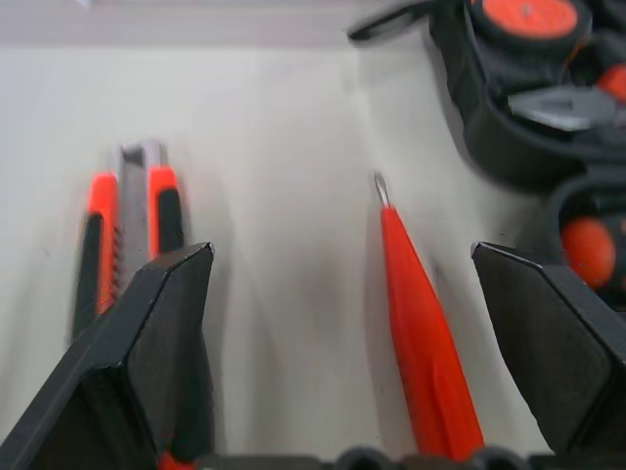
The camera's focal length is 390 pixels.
further back: the black-orange utility knife at column 127, row 236 or the surface at column 280, row 440 = the black-orange utility knife at column 127, row 236
sensor-to-slim orange tester screwdriver at column 421, row 334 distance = 11.0 centimeters
the surface at column 460, row 42 vs the surface at column 573, row 133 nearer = the surface at column 573, row 133
depth at the surface at column 79, row 357 = 5.8 centimeters
distance camera to the surface at column 213, row 352 = 11.4 centimeters
viewer distance to the surface at column 434, row 373 = 10.4 centimeters
direct distance the surface at column 573, row 133–the surface at column 460, row 42 = 6.0 centimeters
